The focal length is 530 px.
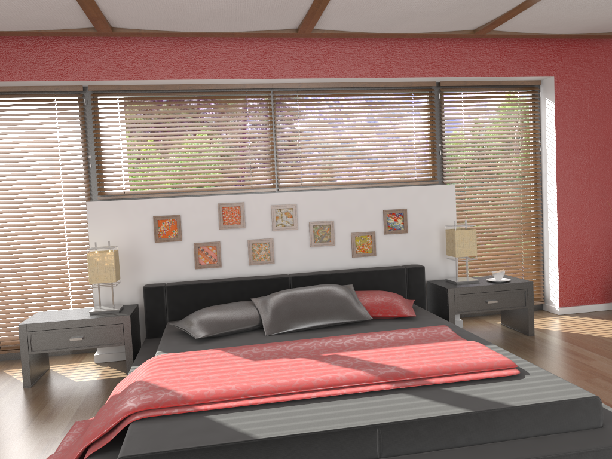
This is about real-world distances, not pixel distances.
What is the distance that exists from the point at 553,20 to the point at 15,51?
12.8 feet

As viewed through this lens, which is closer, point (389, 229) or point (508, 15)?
point (508, 15)

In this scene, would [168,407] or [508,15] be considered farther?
[508,15]

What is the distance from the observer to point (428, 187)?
435 centimetres

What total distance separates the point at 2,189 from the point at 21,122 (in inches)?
20.8

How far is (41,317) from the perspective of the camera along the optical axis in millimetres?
3623

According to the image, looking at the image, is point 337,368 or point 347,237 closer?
point 337,368

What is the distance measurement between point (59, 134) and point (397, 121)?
2777 millimetres

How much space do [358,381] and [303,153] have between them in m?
2.58

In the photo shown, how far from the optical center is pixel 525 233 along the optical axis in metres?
4.82

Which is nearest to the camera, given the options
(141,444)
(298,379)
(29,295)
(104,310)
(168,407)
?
(141,444)

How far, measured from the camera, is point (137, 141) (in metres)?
4.26

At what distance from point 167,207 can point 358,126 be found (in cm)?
176

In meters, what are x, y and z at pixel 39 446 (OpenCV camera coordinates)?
(-1.30, 1.06, 2.59)

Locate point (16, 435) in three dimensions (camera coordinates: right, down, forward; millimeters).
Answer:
(-1493, 1065, 2733)

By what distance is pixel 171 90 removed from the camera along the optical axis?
4.25m

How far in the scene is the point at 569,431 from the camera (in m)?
2.08

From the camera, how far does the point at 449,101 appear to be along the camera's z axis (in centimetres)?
464

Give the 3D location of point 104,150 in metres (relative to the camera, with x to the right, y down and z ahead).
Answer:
(-1.58, -0.62, 4.15)

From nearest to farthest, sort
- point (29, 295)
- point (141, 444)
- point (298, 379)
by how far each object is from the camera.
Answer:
point (141, 444)
point (298, 379)
point (29, 295)

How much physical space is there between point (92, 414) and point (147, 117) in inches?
89.8

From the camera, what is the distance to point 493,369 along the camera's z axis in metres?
2.39

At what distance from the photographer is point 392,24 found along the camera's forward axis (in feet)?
12.3
